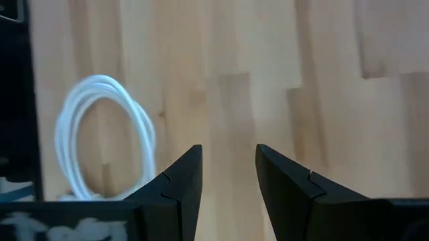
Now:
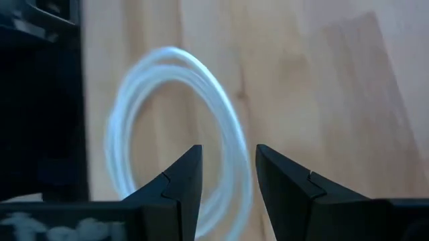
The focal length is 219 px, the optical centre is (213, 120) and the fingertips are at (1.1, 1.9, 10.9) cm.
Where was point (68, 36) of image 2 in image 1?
[15, 34]
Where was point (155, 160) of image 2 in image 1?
[98, 154]
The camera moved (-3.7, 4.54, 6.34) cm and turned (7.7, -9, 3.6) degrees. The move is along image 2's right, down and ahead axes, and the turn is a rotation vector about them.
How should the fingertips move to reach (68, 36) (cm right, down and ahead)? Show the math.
Same point in image 1: (15, 34)
Lens distortion: small
Without the rotation = (15, 34) rotated by (-7.7, 9, -3.6) degrees = (72, 84)
Disparity in y = 84 - 36 = 48 px
Pixels from centre = 84 - 120 = -36 px
Depth = (focal length * move down - pixels from centre * move ahead) / disparity = (219 * 4.54 - (-36) * 6.34) / 48 = (994.26 - (-228.24)) / 48 = 1222.5 / 48 = 25.5 cm
Right of the camera: about -17.2 cm
Down from the camera: about -9.9 cm
From the fingertips = (right, down, depth) - fingertips = (-17.2, -9.9, 25.5) - (1.1, 1.9, 10.9) = (-18.3, -11.8, 14.6) cm
Between the fingers? no
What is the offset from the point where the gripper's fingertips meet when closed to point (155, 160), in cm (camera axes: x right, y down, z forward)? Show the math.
Same point in image 1: (98, 154)
Lens distortion: small
Without the rotation = (98, 154) rotated by (-7.7, 9, -3.6) degrees = (139, 188)
Disparity in y = 188 - 160 = 28 px
Pixels from centre = 188 - 120 = 68 px
Depth = (focal length * move down - pixels from centre * move ahead) / disparity = (219 * 4.54 - 68 * 6.34) / 28 = (994.26 - 431.12) / 28 = 563.14 / 28 = 20.1 cm
Right of the camera = (x - centre x) * depth / focal length = (155 - 213) * 20.1 / 219 = -5.3 cm
Down from the camera = (y - centre y) * depth / focal length = (160 - 120) * 20.1 / 219 = 3.7 cm
From the fingertips = (right, down, depth) - fingertips = (-5.3, 3.7, 20.1) - (1.1, 1.9, 10.9) = (-6.4, 1.8, 9.2) cm
Between the fingers? no
